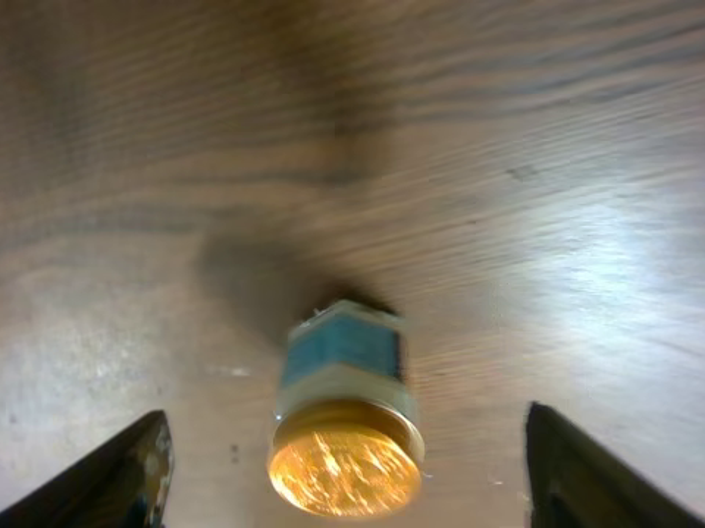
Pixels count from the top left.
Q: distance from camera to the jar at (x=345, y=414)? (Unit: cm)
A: 12 centimetres
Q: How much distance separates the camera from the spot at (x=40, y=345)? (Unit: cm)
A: 18 centimetres
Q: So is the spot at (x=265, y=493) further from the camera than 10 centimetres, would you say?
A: yes
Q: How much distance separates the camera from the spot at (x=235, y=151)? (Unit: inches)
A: 5 inches
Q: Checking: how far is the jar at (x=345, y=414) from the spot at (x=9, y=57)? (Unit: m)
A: 0.13 metres
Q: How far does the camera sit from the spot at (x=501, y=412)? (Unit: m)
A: 0.18 metres
